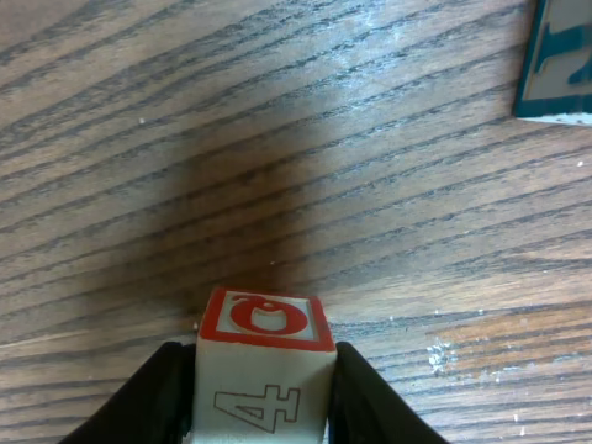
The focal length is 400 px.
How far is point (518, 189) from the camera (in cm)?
10.2
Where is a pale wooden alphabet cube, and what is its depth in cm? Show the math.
Location: (267, 353)
Endpoints: (197, 365), (332, 372)
Apparent size = sqrt((332 - 197)^2 + (372 - 365)^2) = 135 px
Real size: about 2.7 cm
Distance from the camera = focal length * real size / apparent size = 400 * 2.7 / 135 = 8.0 cm
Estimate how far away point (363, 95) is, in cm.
9.9
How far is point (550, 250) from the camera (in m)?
0.104
